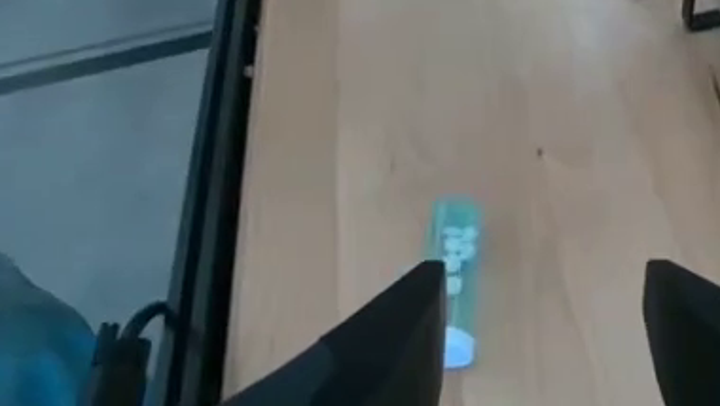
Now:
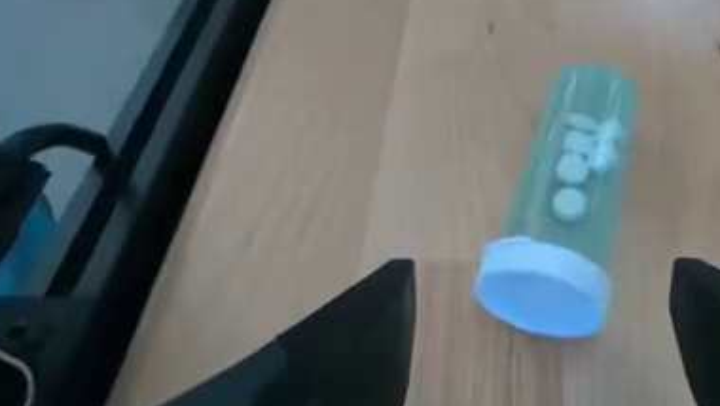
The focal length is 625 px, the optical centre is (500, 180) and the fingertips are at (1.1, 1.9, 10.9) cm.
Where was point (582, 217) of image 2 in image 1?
[459, 292]
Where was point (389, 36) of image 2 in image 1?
[329, 183]
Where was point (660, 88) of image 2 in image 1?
[502, 192]
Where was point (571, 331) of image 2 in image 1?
[458, 363]
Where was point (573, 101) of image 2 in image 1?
[444, 220]
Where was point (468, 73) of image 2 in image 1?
[385, 202]
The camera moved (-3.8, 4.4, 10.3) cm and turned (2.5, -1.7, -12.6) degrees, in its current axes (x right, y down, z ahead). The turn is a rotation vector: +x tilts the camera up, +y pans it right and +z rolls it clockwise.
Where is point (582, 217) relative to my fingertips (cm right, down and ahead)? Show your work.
In image 1: (459, 292)
Lens distortion: small
Without the rotation = (459, 292) rotated by (-2.5, 1.7, 12.6) degrees = (451, 310)
Parallax in x = 451 − 582 = -131 px
Pixels from centre = 451 − 500 = -49 px
Depth = (focal length × move right − pixels from centre × move ahead) ÷ parallax = (625 × (-3.8) − (-49) × 10.3) ÷ (-131) = (-2375 − (-504.7)) ÷ (-131) = -1870.3 ÷ (-131) = 14.3 cm
Right of the camera = (x − centre x) × depth ÷ focal length = (582 − 500) × 14.3 ÷ 625 = 1.9 cm
Down from the camera = (y − centre y) × depth ÷ focal length = (217 − 180) × 14.3 ÷ 625 = 0.8 cm
From the fingertips = (right, down, depth) − fingertips = (1.9, 0.8, 14.3) − (1.1, 1.9, 10.9) = (0.8, -1.1, 3.4) cm
Between the fingers? no
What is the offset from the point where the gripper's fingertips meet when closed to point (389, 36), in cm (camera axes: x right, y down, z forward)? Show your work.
In image 1: (329, 183)
Lens distortion: small
Without the rotation = (329, 183) rotated by (-2.5, 1.7, 12.6) degrees = (349, 175)
Parallax in y = 175 − 36 = 139 px
Pixels from centre = 175 − 180 = -5 px
Depth = (focal length × move down − pixels from centre × move ahead) ÷ parallax = (625 × 4.4 − (-5) × 10.3) ÷ 139 = (2750 − (-51.5)) ÷ 139 = 2801.5 ÷ 139 = 20.2 cm
Right of the camera = (x − centre x) × depth ÷ focal length = (389 − 500) × 20.2 ÷ 625 = -3.6 cm
Down from the camera = (y − centre y) × depth ÷ focal length = (36 − 180) × 20.2 ÷ 625 = -4.7 cm
From the fingertips = (right, down, depth) − fingertips = (-3.6, -4.7, 20.2) − (1.1, 1.9, 10.9) = (-4.7, -6.6, 9.3) cm
Between the fingers? no
